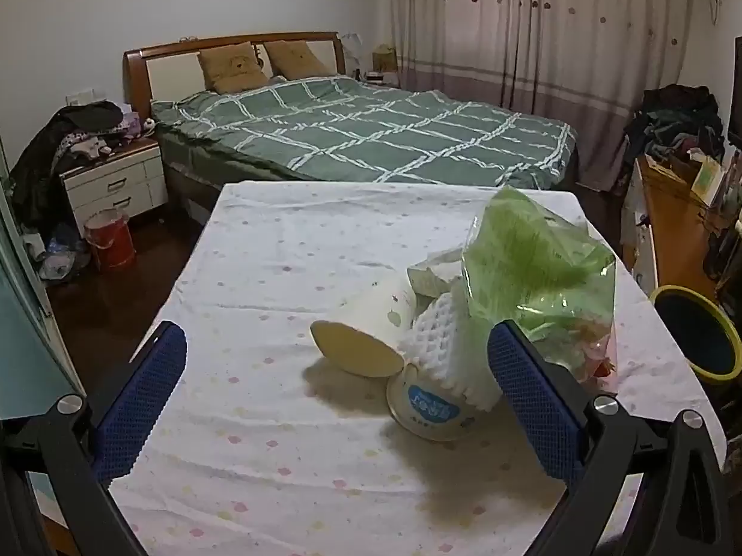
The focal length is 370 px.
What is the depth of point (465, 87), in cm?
306.6
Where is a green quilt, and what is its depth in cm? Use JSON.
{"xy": [339, 128], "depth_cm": 171.8}
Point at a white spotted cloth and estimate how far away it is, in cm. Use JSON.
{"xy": [276, 473], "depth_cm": 22.9}
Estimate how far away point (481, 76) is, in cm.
292.9
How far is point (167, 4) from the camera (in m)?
1.934
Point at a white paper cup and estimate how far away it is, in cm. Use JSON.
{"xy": [359, 337], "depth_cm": 29.1}
